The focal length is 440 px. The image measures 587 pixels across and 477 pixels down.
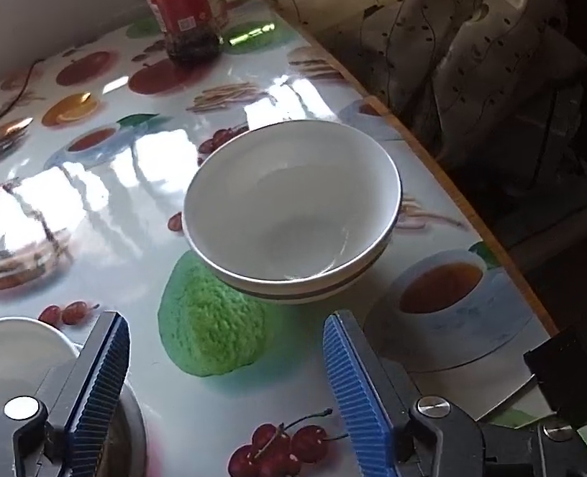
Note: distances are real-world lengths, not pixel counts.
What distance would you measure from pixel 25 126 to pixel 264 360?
419 mm

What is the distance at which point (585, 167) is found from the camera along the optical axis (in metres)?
0.677

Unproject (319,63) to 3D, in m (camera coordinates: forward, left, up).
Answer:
(0.405, -0.029, 0.168)

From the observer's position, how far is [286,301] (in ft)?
0.669

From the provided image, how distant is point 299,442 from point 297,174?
0.145 metres

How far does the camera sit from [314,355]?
0.743 feet

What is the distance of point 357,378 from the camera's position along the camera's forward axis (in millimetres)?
93

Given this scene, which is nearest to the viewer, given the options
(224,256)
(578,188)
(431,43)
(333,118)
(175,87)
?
(224,256)

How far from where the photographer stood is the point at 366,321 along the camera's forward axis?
0.766 ft

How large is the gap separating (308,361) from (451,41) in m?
0.449

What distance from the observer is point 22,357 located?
17.5 centimetres

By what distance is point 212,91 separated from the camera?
406 millimetres

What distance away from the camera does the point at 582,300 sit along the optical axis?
0.809 metres

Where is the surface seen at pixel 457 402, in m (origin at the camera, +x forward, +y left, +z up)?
(0.197, -0.082, -0.080)

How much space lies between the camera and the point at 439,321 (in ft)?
0.741

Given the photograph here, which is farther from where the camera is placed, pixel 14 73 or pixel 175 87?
pixel 14 73

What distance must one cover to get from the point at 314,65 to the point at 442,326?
0.285m

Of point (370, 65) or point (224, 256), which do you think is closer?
point (224, 256)

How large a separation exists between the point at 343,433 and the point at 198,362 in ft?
0.288

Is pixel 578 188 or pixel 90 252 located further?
pixel 578 188

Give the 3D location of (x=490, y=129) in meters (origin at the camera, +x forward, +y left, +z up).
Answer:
(0.537, -0.268, 0.138)

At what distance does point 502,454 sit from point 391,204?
0.147 m

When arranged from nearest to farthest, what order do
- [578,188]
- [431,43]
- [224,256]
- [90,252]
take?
[224,256] → [90,252] → [431,43] → [578,188]
